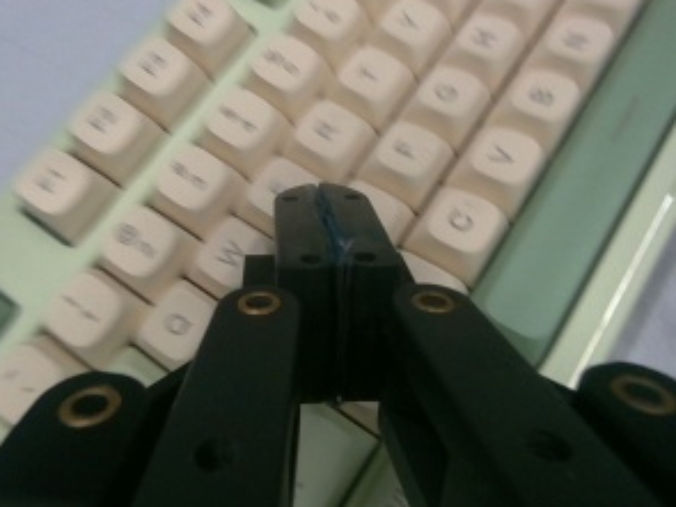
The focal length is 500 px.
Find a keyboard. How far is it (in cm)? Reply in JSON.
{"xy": [514, 106], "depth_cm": 11.5}
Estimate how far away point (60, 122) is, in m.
0.174
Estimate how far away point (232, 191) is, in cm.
11.7
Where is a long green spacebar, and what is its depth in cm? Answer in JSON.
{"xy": [539, 271], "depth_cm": 10.2}
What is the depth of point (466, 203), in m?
0.108
